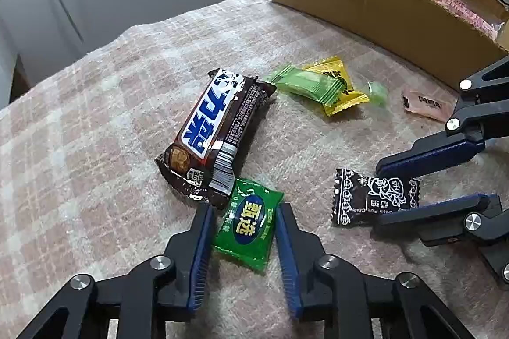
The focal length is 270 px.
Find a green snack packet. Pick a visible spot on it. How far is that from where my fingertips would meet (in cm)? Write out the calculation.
Where the fingertips would meet: pixel (243, 212), depth ≈ 13.1 cm
Green snack packet: pixel (243, 237), depth ≈ 11.2 cm
Ahead = object depth - fingertip depth = 11.2 - 13.1 = -1.9 cm
Right of the fingertips ≈ 0.0 cm
Down from the fingertips ≈ 0.7 cm
Distance = √(ahead² + right² + down²) = √((-1.9)² + 0.0² + 0.7²) = 2.0 cm
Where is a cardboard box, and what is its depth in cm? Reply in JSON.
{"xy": [396, 18], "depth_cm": 15.9}
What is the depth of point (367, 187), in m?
0.121
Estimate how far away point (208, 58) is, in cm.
18.0
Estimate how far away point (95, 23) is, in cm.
50.3
